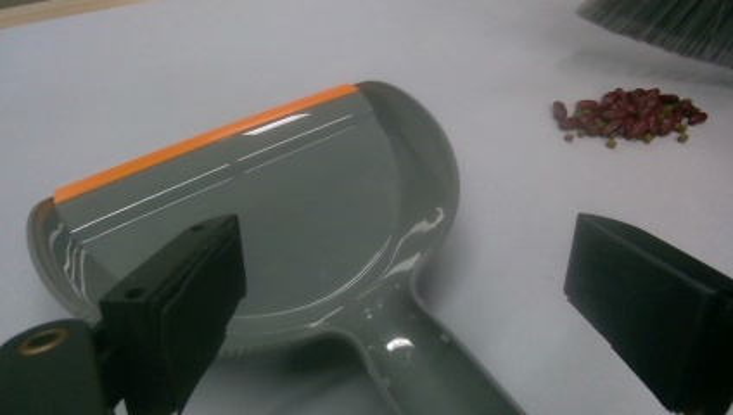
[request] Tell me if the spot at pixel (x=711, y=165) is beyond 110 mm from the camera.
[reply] yes
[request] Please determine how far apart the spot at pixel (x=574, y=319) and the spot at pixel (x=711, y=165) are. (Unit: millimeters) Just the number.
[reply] 147
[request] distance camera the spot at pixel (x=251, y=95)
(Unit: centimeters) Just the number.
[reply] 24.2
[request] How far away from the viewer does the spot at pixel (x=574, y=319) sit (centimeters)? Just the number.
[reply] 15.6
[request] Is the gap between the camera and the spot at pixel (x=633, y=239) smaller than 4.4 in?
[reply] yes
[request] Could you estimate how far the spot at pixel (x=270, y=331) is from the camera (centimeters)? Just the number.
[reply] 14.8
